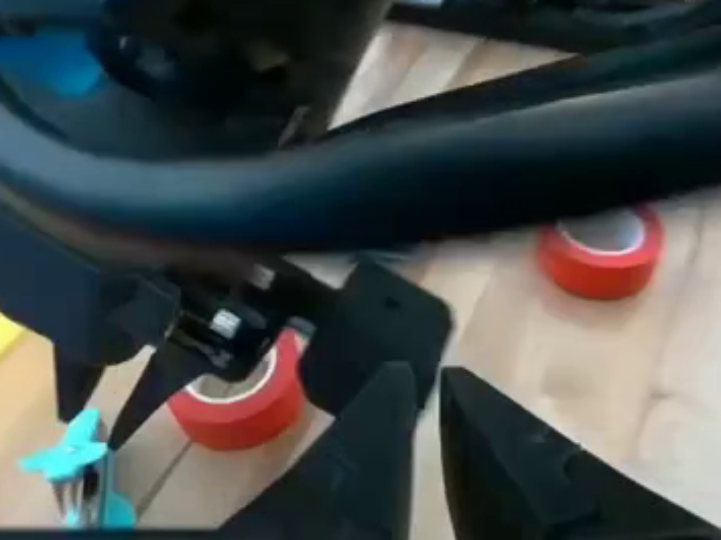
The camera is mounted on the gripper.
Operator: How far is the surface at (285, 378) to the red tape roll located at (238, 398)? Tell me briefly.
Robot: Approximately 21 millimeters.
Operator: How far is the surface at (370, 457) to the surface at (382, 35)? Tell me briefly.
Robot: Approximately 499 millimeters.
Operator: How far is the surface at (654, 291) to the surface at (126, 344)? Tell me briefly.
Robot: Approximately 276 millimeters.
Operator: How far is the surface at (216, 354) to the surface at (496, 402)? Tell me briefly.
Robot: Approximately 122 millimeters.
